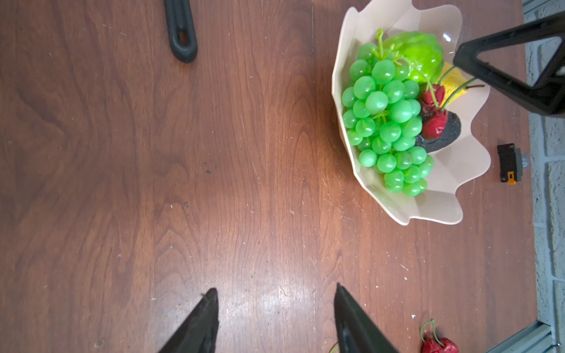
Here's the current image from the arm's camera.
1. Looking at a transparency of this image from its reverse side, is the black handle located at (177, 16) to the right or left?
Right
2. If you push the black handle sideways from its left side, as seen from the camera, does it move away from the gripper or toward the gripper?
Toward the gripper
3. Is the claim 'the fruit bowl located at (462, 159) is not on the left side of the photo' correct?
Yes
